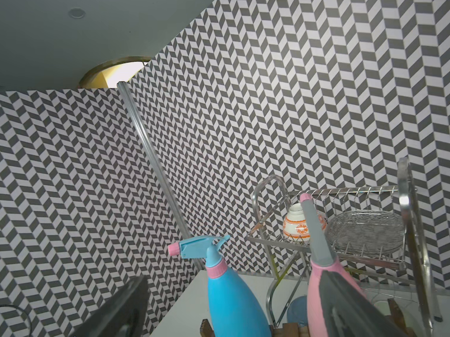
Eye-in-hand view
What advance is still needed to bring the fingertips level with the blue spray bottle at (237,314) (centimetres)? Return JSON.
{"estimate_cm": 10.0}
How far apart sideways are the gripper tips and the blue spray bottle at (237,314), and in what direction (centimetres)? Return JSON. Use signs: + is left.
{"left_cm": -2.5}
